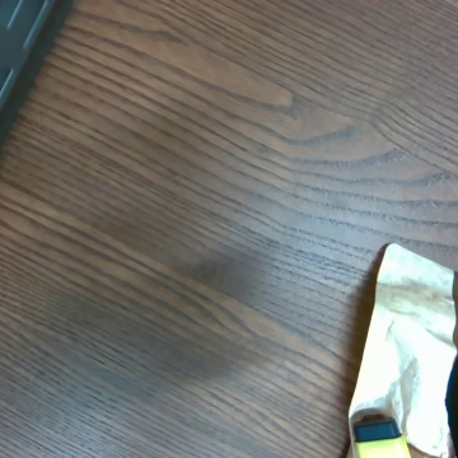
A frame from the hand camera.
**Question:** Along the approach direction, how far must the gripper still advance to reach the beige pouch? A rough figure will do.
**Answer:** That'd be 11 cm.

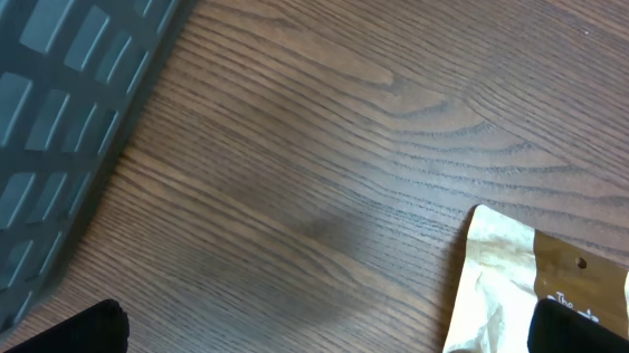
**Question:** Along the approach direction, how far must the gripper still advance to reach the beige pouch? A rough figure will do.
**Answer:** That'd be 11 cm.

